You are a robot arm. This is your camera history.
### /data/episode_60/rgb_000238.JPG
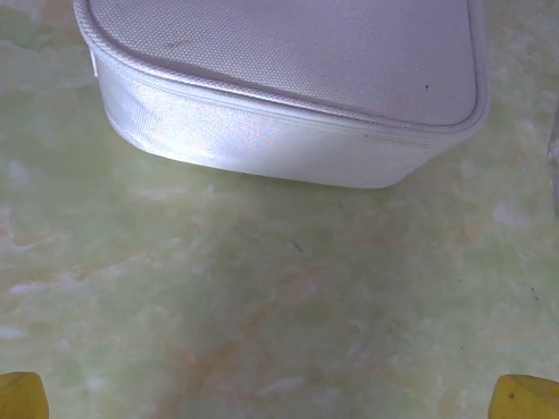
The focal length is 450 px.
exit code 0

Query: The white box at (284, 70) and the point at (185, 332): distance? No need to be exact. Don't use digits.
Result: sixteen centimetres
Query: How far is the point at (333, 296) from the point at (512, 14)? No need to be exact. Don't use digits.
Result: thirty-two centimetres
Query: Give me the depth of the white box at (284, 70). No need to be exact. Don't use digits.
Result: twenty-two centimetres
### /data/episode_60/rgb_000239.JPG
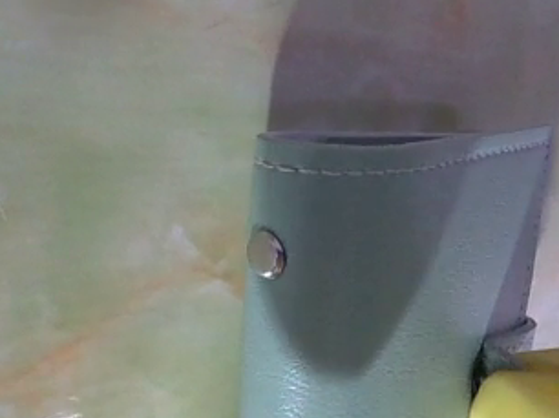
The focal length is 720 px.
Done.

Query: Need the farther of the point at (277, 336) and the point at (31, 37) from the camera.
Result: the point at (277, 336)
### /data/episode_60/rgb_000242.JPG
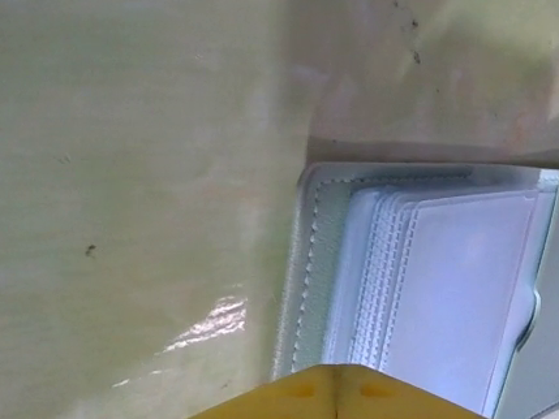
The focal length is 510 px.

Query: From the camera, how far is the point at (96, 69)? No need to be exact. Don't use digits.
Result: eight centimetres
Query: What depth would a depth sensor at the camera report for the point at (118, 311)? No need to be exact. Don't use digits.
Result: nine centimetres
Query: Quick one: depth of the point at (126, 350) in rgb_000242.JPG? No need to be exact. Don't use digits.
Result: ten centimetres
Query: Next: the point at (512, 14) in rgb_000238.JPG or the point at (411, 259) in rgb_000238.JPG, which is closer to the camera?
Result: the point at (411, 259) in rgb_000238.JPG
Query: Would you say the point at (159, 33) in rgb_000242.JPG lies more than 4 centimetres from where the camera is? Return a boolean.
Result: true
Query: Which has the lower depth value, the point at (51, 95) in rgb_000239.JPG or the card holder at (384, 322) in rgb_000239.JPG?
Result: the point at (51, 95) in rgb_000239.JPG
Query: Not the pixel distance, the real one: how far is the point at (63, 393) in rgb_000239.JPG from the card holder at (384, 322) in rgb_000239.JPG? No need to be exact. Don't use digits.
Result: five centimetres
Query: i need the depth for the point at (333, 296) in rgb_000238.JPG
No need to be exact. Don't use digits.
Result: twenty-nine centimetres
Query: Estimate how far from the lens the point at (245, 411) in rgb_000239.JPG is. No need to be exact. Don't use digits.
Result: twelve centimetres
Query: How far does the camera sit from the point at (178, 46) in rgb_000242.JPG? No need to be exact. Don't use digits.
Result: eight centimetres
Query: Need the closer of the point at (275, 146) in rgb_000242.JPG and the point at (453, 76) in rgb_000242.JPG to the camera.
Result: the point at (275, 146) in rgb_000242.JPG
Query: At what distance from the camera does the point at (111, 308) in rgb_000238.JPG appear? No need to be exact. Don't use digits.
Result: twenty-five centimetres
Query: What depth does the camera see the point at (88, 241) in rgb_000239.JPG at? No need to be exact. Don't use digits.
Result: nine centimetres
